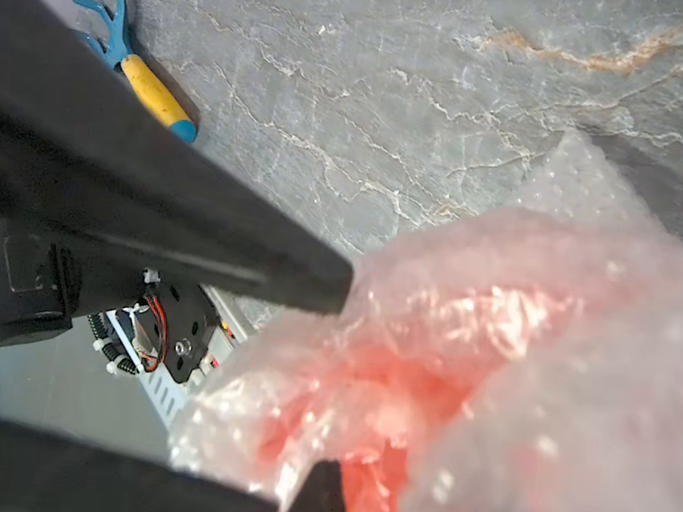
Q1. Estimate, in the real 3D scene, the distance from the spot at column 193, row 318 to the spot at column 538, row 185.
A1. 28.4cm

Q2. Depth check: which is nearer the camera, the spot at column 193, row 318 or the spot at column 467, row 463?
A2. the spot at column 467, row 463

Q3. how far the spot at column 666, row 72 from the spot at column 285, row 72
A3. 23.0cm

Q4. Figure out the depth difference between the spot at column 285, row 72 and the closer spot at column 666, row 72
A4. 14.9cm

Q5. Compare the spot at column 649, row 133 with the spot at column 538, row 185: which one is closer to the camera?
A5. the spot at column 649, row 133

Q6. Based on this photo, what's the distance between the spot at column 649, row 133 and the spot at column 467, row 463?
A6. 18.6cm

